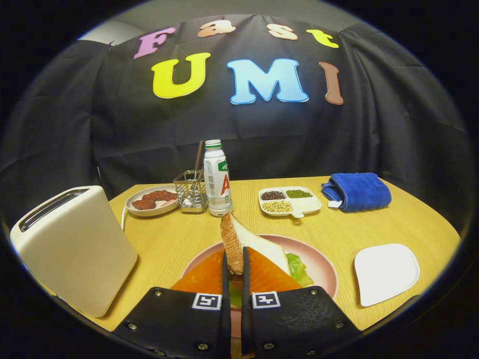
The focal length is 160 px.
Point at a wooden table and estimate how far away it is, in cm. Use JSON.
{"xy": [163, 240], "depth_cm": 32.5}
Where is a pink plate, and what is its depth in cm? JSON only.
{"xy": [320, 265], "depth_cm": 19.9}
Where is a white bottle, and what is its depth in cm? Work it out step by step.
Position in the image: (217, 178)
Opposite edges: (204, 179), (228, 176)
Apparent span = √((228 − 204)² + (179 − 176)²) = 24 px
Actual span ≈ 5.8 cm
Distance from the camera = focal length × actual span / apparent span = 160 × 5.8 / 24 = 38.7 cm
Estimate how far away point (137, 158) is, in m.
0.739
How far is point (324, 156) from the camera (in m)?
0.757
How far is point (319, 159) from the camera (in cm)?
76.3
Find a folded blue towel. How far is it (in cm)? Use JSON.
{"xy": [357, 191], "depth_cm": 35.3}
